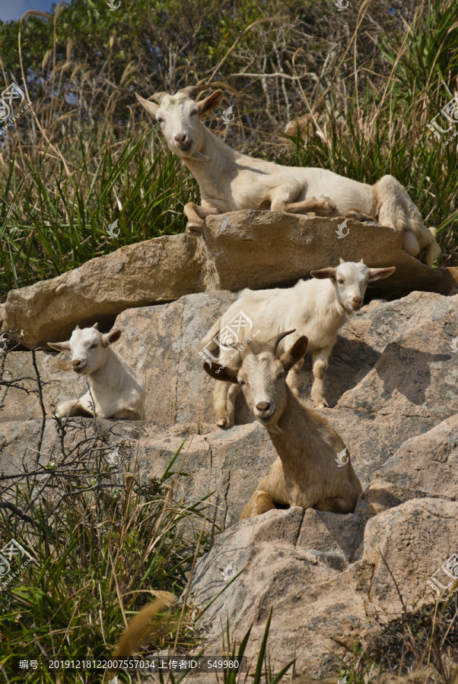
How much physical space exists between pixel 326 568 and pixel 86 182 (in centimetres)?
1216

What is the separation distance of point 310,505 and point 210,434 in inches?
131

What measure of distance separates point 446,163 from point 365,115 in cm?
353

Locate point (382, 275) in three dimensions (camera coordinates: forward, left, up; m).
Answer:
(12.98, -1.41, 0.61)

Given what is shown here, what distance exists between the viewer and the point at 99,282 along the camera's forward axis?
15680 millimetres

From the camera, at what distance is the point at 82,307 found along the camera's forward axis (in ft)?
52.8

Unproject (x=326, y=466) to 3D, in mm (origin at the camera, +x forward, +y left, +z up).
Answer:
(9859, -684, -870)

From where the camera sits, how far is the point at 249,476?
39.3 ft

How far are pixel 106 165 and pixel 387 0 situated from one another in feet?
34.0

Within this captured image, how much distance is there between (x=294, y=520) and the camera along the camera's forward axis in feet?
30.5

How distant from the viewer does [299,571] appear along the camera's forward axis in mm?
8367

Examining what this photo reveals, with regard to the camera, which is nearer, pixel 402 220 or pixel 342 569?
pixel 342 569

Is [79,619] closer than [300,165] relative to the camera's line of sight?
Yes

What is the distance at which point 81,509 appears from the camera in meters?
10.1

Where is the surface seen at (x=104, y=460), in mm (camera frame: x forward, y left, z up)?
(11695, 1032, -982)

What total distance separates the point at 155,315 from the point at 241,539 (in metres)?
6.67

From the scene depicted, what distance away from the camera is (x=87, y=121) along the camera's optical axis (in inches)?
1093

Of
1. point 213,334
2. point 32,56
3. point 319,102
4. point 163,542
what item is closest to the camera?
point 163,542

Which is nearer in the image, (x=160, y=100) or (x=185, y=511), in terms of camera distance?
(x=185, y=511)

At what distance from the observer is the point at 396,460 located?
33.6ft

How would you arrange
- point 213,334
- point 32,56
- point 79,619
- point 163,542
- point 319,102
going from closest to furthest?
point 79,619
point 163,542
point 213,334
point 319,102
point 32,56

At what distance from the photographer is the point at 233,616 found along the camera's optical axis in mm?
8242

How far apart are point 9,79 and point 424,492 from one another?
2027 cm
